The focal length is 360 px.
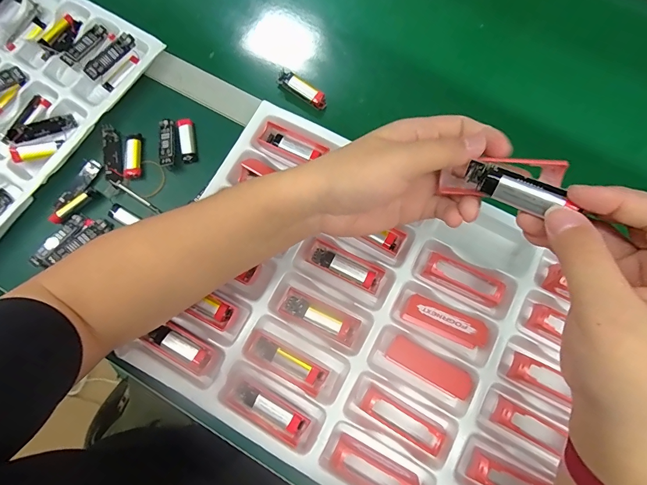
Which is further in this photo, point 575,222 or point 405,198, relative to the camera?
point 405,198

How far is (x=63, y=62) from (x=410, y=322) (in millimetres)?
523

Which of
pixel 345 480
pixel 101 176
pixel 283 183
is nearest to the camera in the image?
pixel 283 183

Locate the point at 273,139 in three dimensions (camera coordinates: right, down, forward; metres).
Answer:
(-0.057, -0.118, 0.416)

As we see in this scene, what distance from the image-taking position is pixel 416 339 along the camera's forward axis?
0.356 meters

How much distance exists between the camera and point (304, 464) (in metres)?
0.328

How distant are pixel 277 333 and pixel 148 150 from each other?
0.870ft

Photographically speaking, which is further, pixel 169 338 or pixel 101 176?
pixel 101 176

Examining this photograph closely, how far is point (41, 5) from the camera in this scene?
48.6 cm

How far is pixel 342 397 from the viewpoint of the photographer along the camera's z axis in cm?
34.3

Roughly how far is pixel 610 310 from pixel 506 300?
0.194 meters

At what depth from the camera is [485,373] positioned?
0.343 m

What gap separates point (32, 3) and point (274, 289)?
1.677 feet

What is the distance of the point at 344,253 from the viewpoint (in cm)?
38.1

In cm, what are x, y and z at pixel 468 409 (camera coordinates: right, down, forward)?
(13.4, 15.5, 33.8)

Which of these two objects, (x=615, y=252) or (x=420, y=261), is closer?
(x=615, y=252)

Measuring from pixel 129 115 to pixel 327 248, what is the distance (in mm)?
294

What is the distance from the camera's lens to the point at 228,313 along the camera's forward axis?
367 mm

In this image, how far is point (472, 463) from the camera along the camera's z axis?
0.339 m

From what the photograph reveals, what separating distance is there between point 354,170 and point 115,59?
0.383 metres

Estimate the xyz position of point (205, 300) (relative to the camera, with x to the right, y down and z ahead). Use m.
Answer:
(-0.121, 0.059, 0.371)

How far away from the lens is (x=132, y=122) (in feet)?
1.444

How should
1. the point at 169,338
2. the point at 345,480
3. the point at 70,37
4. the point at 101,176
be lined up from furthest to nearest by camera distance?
the point at 70,37, the point at 101,176, the point at 169,338, the point at 345,480
